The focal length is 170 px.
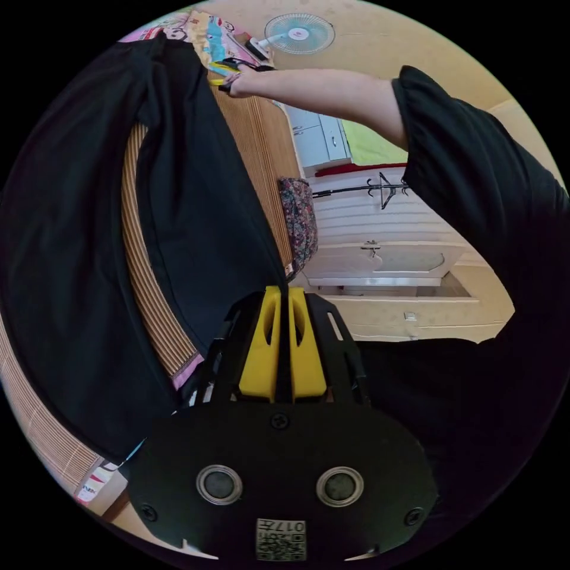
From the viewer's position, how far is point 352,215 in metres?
2.04

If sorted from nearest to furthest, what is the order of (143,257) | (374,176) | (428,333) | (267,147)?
(143,257) < (267,147) < (428,333) < (374,176)

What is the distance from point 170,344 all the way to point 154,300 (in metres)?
0.10

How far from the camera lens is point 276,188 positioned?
25.26 inches

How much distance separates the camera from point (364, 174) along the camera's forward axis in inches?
64.16

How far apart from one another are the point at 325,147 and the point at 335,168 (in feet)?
1.06

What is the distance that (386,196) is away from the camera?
1.67m

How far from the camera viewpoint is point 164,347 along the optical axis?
0.28 m

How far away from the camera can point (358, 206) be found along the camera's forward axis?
192.7 centimetres

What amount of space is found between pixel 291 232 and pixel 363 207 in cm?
173.9

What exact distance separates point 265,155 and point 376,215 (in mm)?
1907

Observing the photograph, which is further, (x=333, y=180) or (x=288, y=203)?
(x=333, y=180)

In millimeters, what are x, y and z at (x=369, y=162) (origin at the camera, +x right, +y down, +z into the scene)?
(929, -1467, 1440)

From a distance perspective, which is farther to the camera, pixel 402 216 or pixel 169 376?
pixel 402 216

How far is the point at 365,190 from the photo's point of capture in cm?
174.3

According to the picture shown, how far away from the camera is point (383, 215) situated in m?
1.87

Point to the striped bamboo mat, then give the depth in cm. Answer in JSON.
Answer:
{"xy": [261, 154], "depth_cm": 53.2}

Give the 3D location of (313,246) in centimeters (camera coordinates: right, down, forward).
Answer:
(14.5, -26.4, 95.6)
